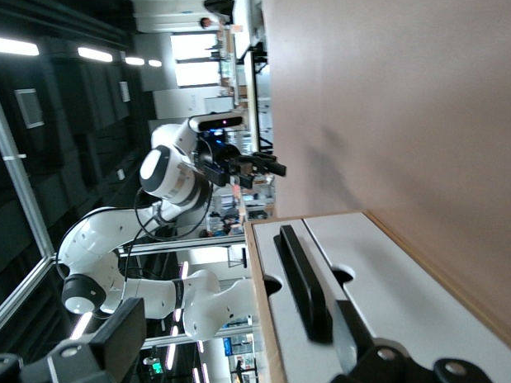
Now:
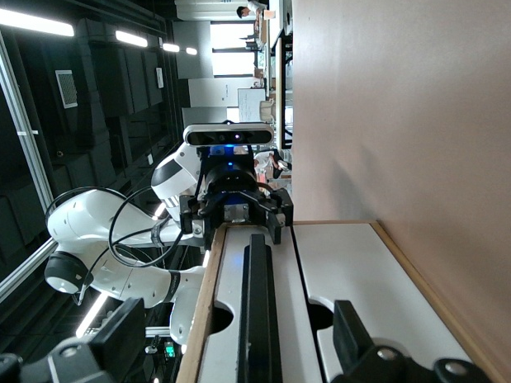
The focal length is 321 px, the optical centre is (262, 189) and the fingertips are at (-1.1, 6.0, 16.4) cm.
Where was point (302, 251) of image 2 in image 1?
[316, 235]
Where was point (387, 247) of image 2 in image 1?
[380, 229]
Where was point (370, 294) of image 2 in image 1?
[375, 262]
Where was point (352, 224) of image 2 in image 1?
[346, 214]
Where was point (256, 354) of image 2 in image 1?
[315, 294]
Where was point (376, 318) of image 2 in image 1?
[383, 275]
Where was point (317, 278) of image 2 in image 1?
[334, 253]
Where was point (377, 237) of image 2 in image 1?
[371, 222]
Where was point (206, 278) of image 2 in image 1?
[252, 261]
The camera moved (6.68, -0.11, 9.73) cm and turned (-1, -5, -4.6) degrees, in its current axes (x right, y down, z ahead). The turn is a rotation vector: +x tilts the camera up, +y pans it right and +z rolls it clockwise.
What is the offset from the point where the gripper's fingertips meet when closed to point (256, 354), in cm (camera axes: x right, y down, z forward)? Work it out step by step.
In image 1: (315, 294)
Lens distortion: small
Corrected for the turn = (315, 294) rotated by (1, 5, 4.6) degrees = (335, 295)
Parallax in x = 335 - 256 = 79 px
Pixels from centre = 335 - 262 = 73 px
Depth = (focal length × move right - pixels from centre × move ahead) / parallax = (321 × 6.68 - 73 × 9.73) / 79 = (2144.28 - 710.29) / 79 = 1433.99 / 79 = 18.2 cm
Right of the camera = (x - centre x) × depth / focal length = (256 - 262) × 18.2 / 321 = -0.3 cm
Down from the camera = (y - centre y) × depth / focal length = (354 - 189) × 18.2 / 321 = 9.4 cm
From the fingertips = (right, down, depth) - fingertips = (-0.3, 9.4, 18.2) - (-1.1, 6.0, 16.4) = (0.8, 3.4, 1.8) cm
Between the fingers? no
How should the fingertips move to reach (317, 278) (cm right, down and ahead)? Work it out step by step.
In image 1: (334, 253)
Lens distortion: small
Corrected for the turn = (334, 253) rotated by (1, 5, 4.6) degrees = (358, 255)
Parallax in x = 358 - 317 = 41 px
Pixels from centre = 358 - 262 = 96 px
Depth = (focal length × move right - pixels from centre × move ahead) / parallax = (321 × 6.68 - 96 × 9.73) / 41 = (2144.28 - 934.08) / 41 = 1210.2 / 41 = 29.5 cm
Right of the camera = (x - centre x) × depth / focal length = (317 - 262) × 29.5 / 321 = 5.1 cm
Down from the camera = (y - centre y) × depth / focal length = (278 - 189) × 29.5 / 321 = 8.2 cm
From the fingertips = (right, down, depth) - fingertips = (5.1, 8.2, 29.5) - (-1.1, 6.0, 16.4) = (6.2, 2.2, 13.1) cm
Between the fingers? no
